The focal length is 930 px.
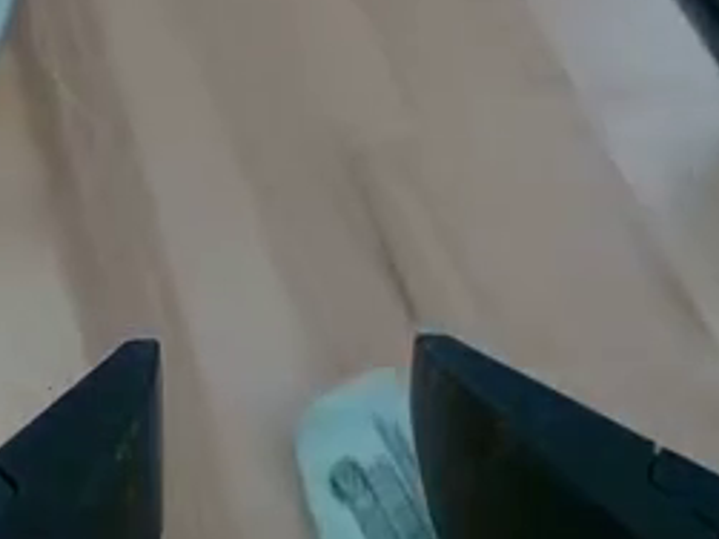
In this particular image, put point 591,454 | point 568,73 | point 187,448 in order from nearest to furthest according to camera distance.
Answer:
point 591,454, point 187,448, point 568,73

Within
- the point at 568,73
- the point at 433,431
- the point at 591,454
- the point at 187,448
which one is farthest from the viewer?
the point at 568,73

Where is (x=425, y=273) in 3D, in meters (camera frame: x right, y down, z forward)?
(0.014, 0.001, 0.222)

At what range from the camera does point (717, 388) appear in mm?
228

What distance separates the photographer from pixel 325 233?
0.720ft

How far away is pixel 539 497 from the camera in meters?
0.080

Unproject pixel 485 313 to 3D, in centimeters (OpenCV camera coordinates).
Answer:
(2.8, 1.0, 22.1)

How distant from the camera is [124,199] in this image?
0.689ft

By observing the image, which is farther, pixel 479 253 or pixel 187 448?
pixel 479 253

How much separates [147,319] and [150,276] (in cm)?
1.0

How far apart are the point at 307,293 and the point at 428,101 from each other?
0.209 feet

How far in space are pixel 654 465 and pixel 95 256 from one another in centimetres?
15.0

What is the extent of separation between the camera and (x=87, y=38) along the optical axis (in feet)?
0.739

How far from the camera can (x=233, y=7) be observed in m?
0.240

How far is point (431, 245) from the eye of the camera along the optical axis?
0.225m

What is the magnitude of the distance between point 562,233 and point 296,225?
65mm

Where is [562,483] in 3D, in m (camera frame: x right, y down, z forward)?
(0.015, 0.016, 0.076)

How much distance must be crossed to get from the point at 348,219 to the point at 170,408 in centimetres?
6.2

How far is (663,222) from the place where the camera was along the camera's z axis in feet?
0.799

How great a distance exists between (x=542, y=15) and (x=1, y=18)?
14.6cm

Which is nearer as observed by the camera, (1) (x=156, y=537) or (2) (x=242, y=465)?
(1) (x=156, y=537)

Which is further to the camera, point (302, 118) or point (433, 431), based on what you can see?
point (302, 118)

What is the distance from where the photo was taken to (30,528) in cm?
6.2
